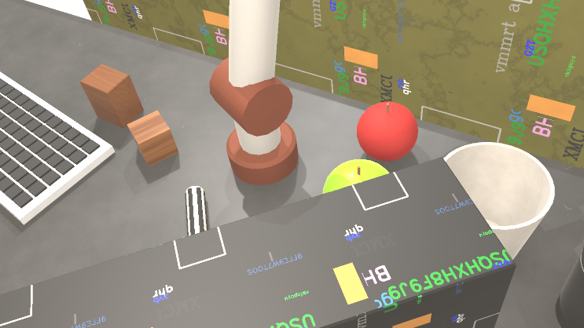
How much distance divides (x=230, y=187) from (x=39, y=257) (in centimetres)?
21.1

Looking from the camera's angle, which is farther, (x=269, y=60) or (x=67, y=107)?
(x=67, y=107)

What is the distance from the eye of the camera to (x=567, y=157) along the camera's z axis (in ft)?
2.75

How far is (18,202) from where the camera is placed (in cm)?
60.9

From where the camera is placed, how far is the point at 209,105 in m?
0.71

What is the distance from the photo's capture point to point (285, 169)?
601mm

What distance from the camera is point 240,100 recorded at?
52.6 centimetres

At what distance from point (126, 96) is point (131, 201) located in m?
0.14

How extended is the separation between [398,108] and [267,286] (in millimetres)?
407

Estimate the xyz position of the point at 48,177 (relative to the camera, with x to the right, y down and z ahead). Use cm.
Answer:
(-27.5, 1.6, 63.0)

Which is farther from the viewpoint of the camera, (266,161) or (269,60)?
(266,161)

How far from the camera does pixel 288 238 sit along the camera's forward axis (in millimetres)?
221

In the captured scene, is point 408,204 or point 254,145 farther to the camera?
point 254,145

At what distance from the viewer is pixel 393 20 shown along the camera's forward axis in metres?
0.83

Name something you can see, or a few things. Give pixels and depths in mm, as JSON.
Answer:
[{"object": "keyboard", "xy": [10, 140], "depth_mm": 678}, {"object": "block", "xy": [152, 138], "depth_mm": 624}]

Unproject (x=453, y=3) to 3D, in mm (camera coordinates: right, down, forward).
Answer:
(213, -213, 757)

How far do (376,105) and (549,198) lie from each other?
20.2 centimetres

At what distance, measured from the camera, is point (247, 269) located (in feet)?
0.70
